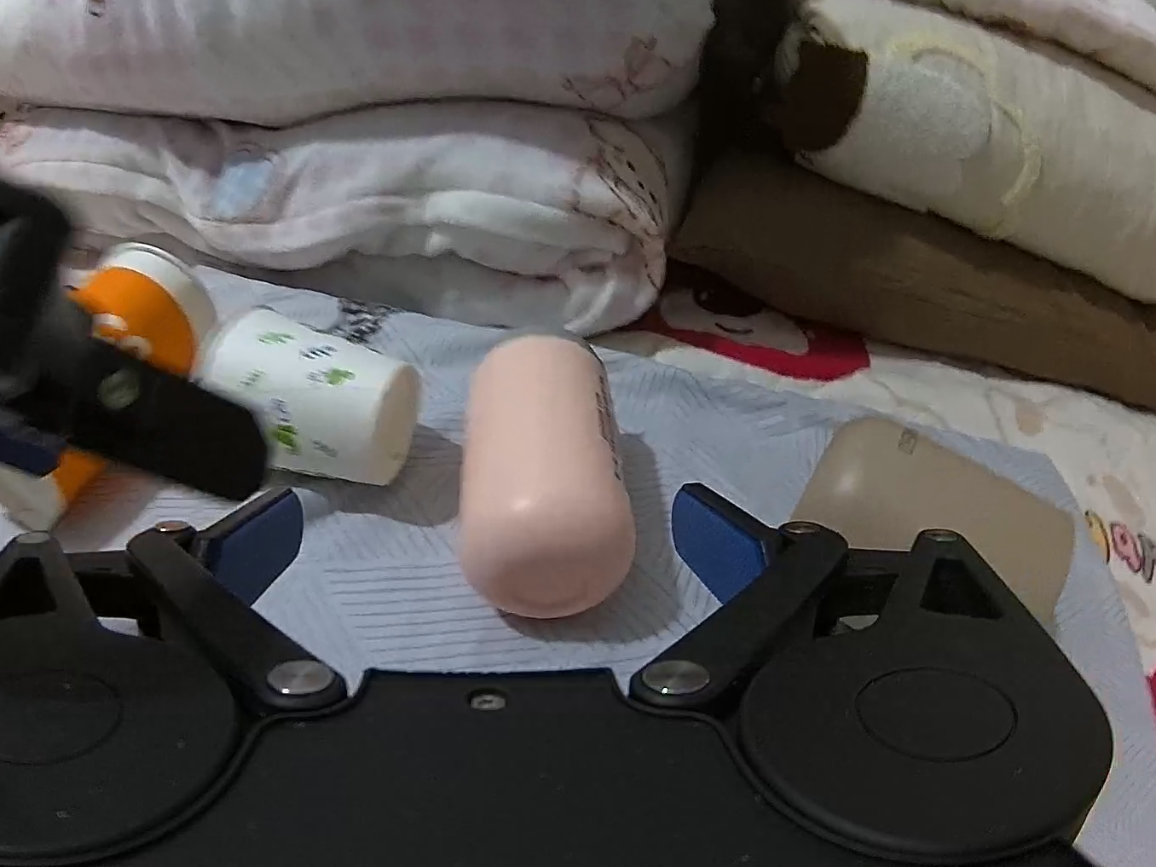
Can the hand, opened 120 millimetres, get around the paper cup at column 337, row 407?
Yes.
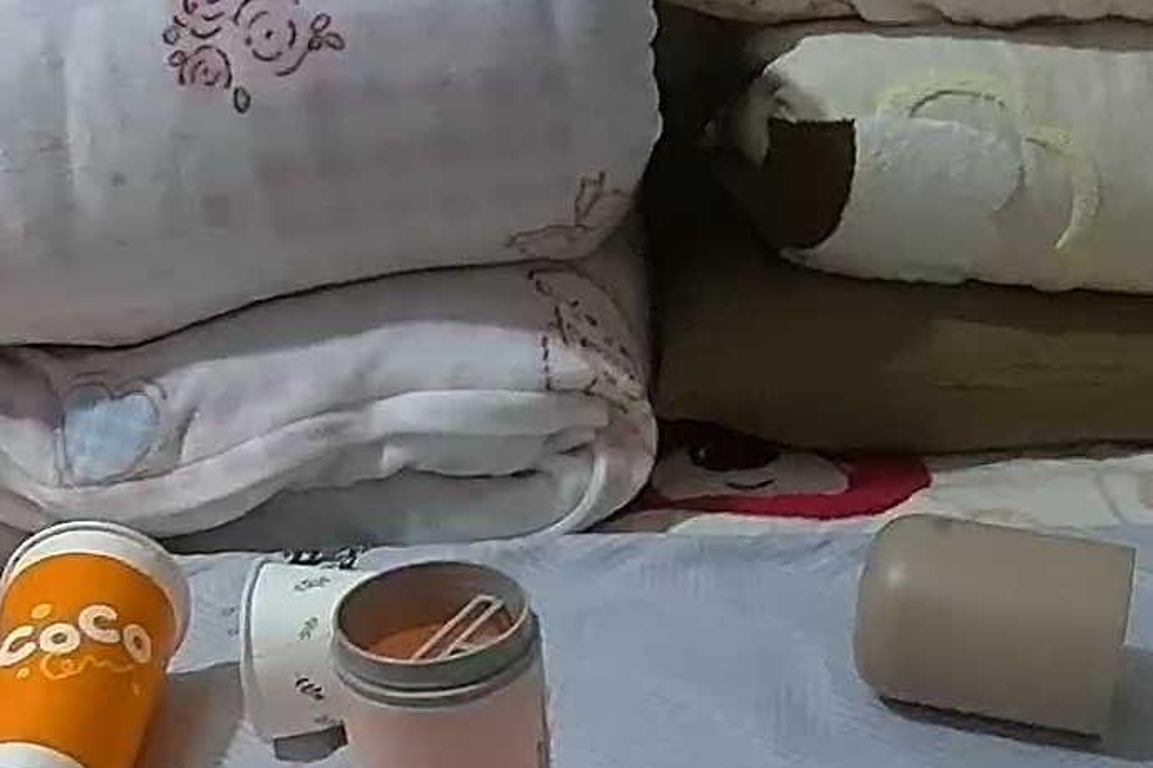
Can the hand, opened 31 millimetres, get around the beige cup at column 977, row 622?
No.
